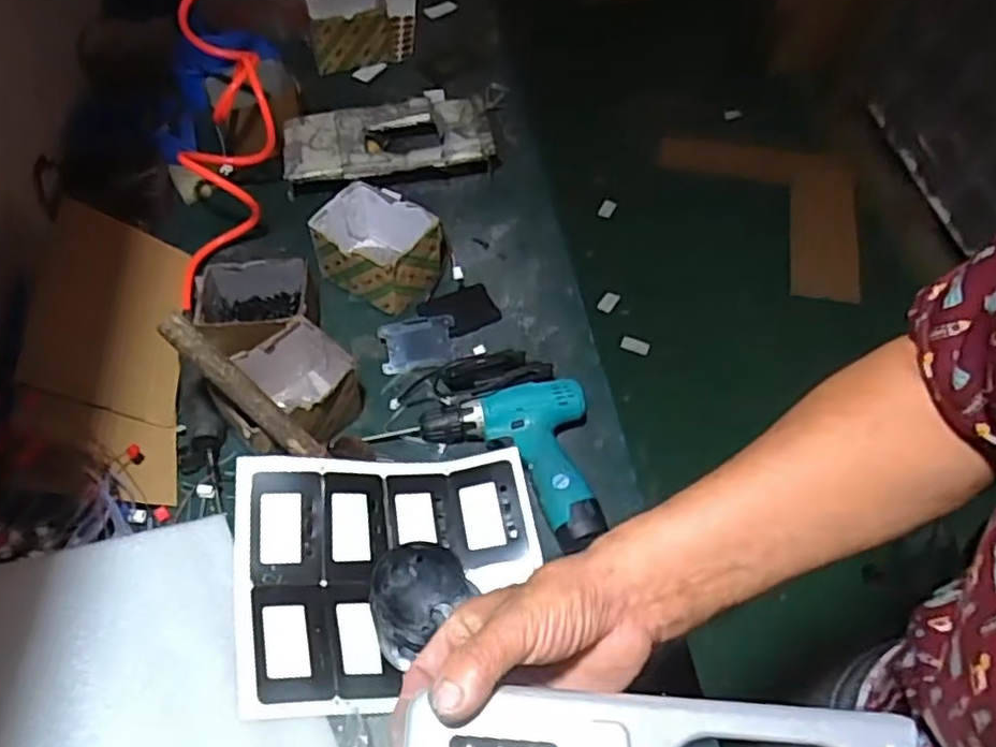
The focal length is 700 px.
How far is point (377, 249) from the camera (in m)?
0.895
